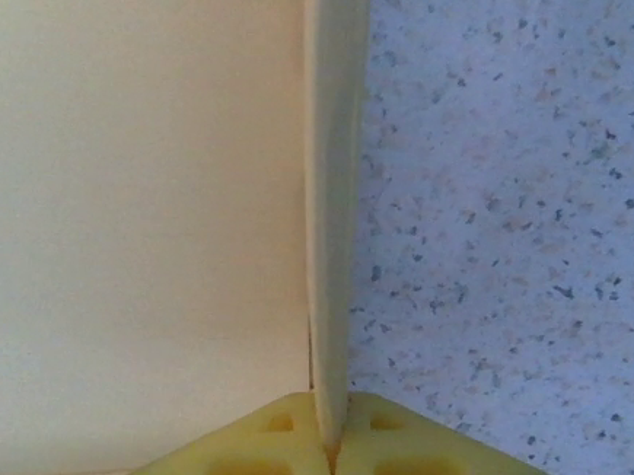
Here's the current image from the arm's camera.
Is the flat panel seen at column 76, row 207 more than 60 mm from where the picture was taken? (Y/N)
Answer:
Y
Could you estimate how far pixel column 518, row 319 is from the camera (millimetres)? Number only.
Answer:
123
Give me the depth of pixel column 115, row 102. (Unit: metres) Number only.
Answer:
0.101
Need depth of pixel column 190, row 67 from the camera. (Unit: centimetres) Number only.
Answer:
9.9
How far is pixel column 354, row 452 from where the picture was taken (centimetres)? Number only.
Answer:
7.2
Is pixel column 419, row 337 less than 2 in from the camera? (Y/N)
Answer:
N
